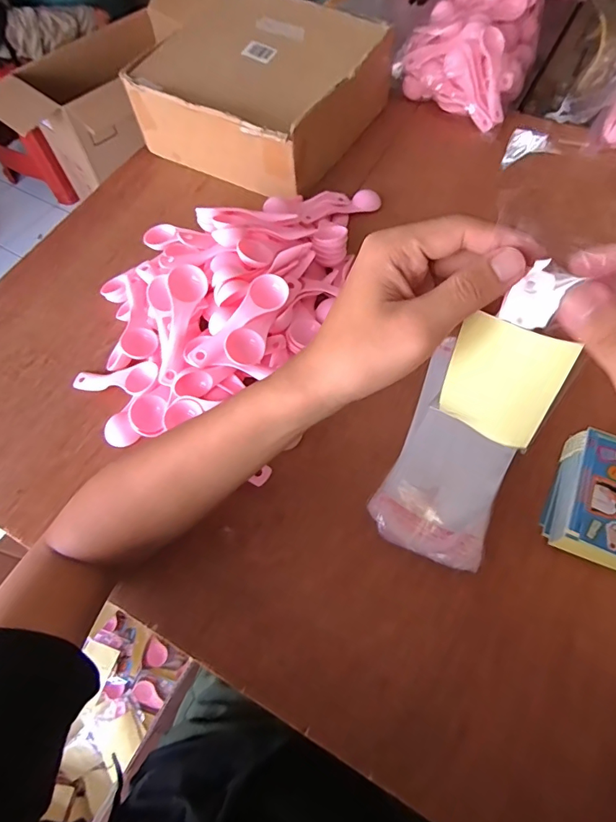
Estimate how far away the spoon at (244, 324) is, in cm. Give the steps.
Edges: (281, 278), (195, 366)
True size across the view ~ 11.1 cm
Size in pixels = sqrt((281 - 195)**2 + (366 - 278)**2) = 123 px
Focal length ~ 450 px
Depth = focal length * true size / size in pixels = 450 * 11.1 / 123 = 40.6 cm
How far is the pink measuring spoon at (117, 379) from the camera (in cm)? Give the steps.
Edges: (73, 387), (158, 372)
True size across the view ~ 8.5 cm
Size in pixels = sqrt((158 - 73)**2 + (387 - 372)**2) = 86 px
Depth = focal length * true size / size in pixels = 450 * 8.5 / 86 = 44.5 cm
